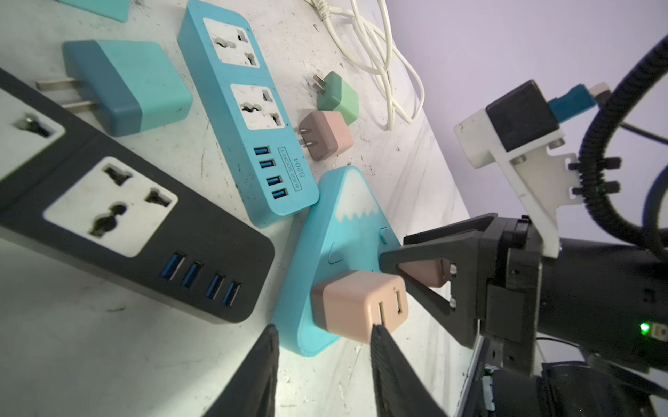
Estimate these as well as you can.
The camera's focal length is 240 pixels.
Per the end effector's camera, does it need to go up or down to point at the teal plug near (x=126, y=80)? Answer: up
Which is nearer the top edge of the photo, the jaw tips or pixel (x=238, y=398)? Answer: the jaw tips
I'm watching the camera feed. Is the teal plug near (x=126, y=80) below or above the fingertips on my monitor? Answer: above
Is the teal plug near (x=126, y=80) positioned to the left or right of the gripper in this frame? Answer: left
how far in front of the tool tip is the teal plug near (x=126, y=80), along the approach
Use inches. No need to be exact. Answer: 3in
